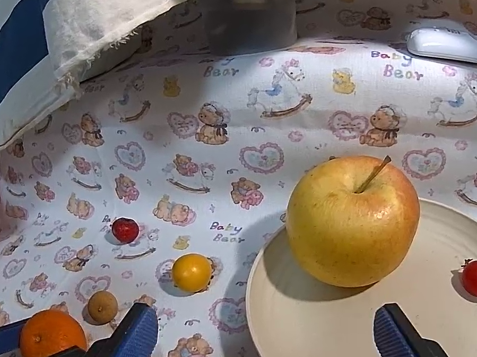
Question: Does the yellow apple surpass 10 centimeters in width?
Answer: nope

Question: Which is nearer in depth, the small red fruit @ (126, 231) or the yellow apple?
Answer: the yellow apple

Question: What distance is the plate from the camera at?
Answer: 19.6 centimeters

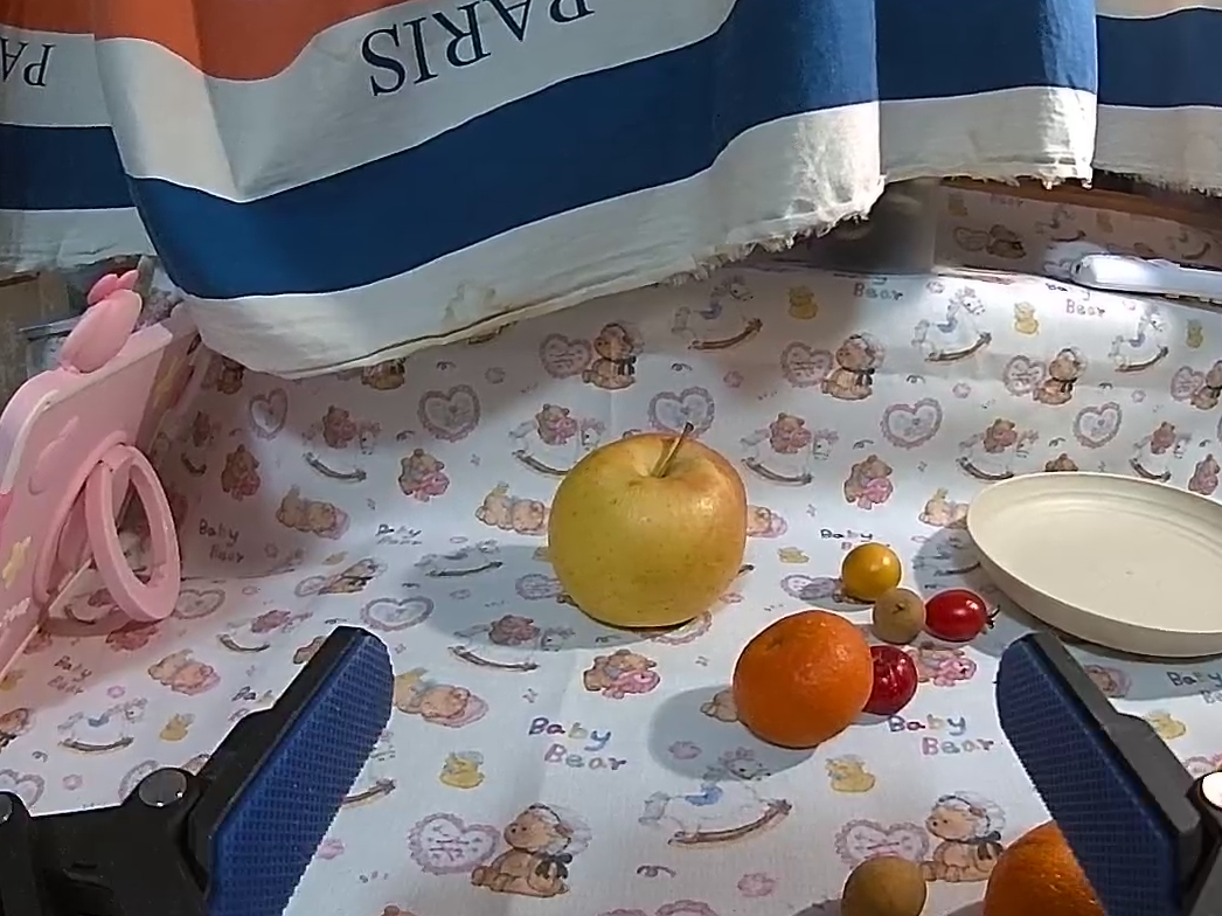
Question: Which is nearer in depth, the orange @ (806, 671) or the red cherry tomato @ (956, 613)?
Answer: the orange

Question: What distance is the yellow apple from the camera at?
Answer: 28.7 centimeters

